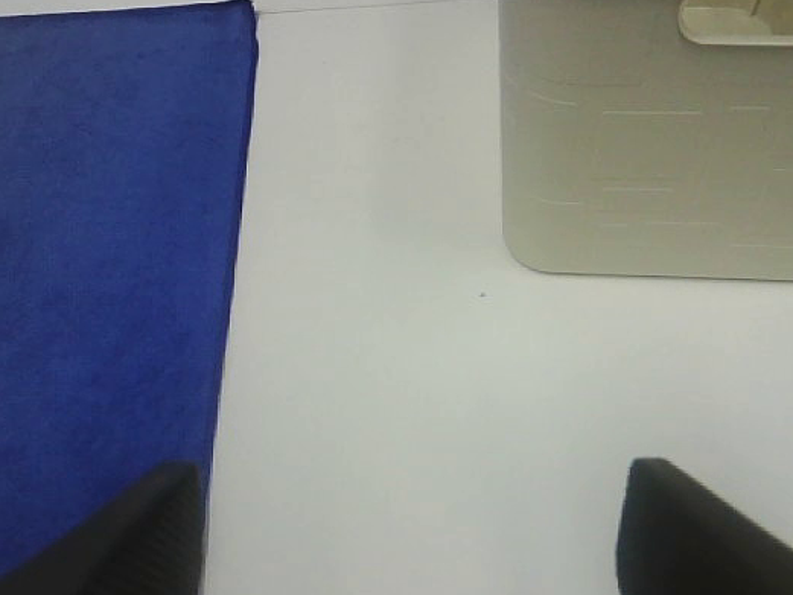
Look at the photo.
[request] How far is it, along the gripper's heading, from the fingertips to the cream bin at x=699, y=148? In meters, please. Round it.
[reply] about 0.28m
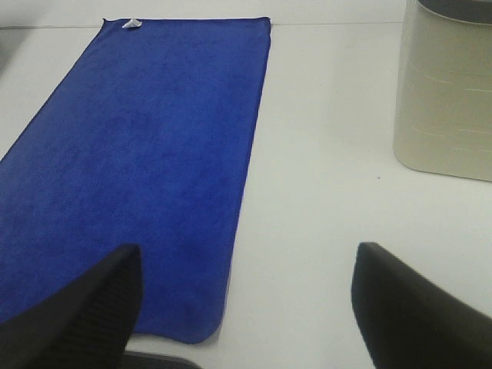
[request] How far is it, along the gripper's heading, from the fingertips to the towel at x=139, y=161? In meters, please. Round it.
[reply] about 0.38m
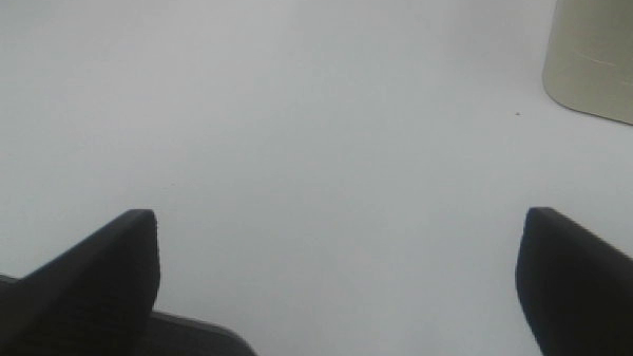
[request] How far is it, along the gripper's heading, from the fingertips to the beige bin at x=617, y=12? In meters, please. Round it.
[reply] about 0.26m
